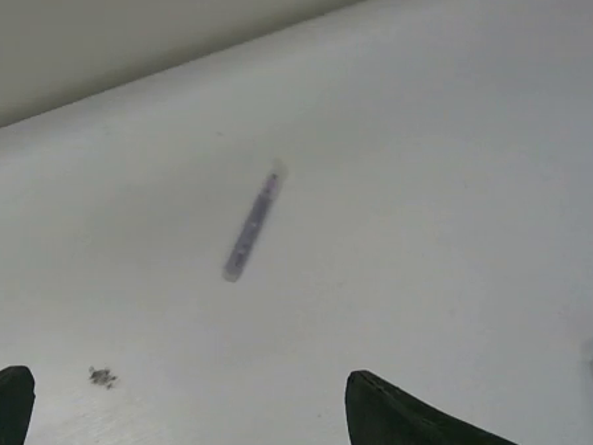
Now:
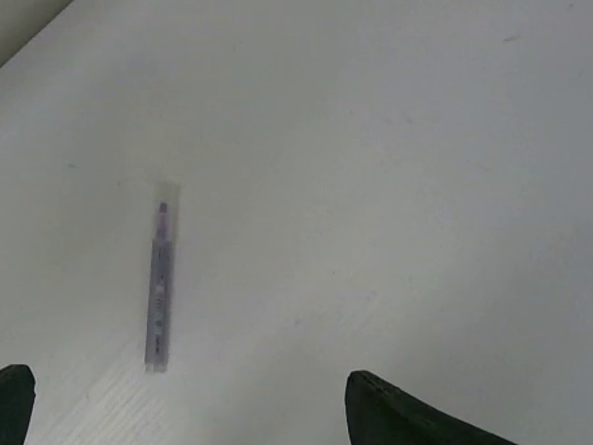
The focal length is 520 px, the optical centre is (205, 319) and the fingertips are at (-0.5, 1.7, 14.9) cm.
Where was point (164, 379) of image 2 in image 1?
[232, 287]
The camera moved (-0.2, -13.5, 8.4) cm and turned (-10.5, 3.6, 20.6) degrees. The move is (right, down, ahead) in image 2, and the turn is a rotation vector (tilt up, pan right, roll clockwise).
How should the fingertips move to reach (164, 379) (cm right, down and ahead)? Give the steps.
Same point in image 1: (232, 287)
Lens distortion: small
With the camera's turn undone = (232, 287) rotated by (10.5, -3.6, -20.6) degrees = (170, 189)
Parallax in y = 189 - 379 = -190 px
Pixels from centre = 189 - 319 = -130 px
Depth = (focal length × move down - pixels from centre × move ahead) / parallax = (520 × (-13.5) - (-130) × 8.4) / (-190) = (-7020 - (-1092)) / (-190) = -5928 / (-190) = 31.2 cm
Right of the camera = (x - centre x) × depth / focal length = (164 - 205) × 31.2 / 520 = -2.5 cm
Down from the camera = (y - centre y) × depth / focal length = (379 - 319) × 31.2 / 520 = 3.6 cm
Offset = (right, down, depth) - fingertips = (-2.5, 3.6, 31.2) - (-0.5, 1.7, 14.9) = (-2.0, 1.9, 16.3) cm
Between the fingers? no
